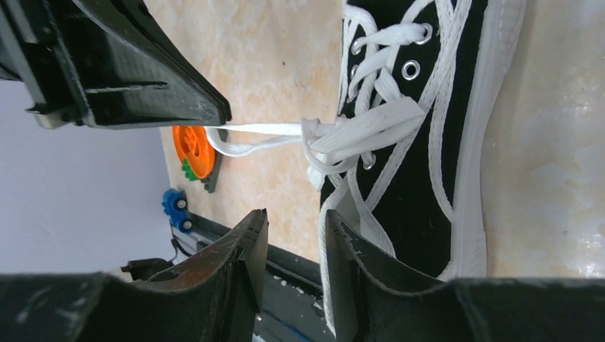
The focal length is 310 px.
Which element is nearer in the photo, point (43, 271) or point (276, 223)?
point (276, 223)

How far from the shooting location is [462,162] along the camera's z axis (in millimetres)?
142

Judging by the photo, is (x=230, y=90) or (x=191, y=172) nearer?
(x=230, y=90)

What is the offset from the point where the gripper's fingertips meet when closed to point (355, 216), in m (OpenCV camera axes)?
(0.031, 0.001, 0.008)

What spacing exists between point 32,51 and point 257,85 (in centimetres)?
20.1

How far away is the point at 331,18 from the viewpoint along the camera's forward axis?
0.237m

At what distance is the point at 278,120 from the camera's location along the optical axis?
12.62 inches

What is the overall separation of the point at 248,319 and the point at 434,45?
12.8 cm

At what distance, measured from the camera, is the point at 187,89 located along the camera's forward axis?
6.87 inches

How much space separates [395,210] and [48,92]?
199 mm

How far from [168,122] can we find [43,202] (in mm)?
621

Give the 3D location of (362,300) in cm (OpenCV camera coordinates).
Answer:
(1.2, 2.6, 6.3)

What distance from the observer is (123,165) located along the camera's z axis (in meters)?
0.701

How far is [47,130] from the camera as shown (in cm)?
61.4

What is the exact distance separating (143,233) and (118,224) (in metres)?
0.058

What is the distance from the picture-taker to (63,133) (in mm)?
629

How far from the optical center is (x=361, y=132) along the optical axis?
0.440ft

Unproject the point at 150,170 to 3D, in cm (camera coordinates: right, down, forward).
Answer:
(-36.6, -0.6, 74.0)

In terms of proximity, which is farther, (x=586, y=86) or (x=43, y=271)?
(x=43, y=271)

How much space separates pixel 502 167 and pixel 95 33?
0.769 ft

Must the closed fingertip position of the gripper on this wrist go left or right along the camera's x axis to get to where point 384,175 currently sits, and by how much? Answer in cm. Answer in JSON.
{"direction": "right", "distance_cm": 4.1}

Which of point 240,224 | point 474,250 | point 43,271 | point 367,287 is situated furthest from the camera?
point 43,271

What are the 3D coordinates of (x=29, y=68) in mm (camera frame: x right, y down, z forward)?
(-147, -56, 164)

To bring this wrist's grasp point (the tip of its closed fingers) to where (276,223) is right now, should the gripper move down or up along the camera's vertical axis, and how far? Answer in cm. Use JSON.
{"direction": "down", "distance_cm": 3.9}

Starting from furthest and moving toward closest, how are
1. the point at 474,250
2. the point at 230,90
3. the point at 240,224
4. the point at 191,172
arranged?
the point at 191,172, the point at 230,90, the point at 474,250, the point at 240,224

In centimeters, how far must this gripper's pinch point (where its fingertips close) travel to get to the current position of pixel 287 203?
18.8

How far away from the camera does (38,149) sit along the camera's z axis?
607mm
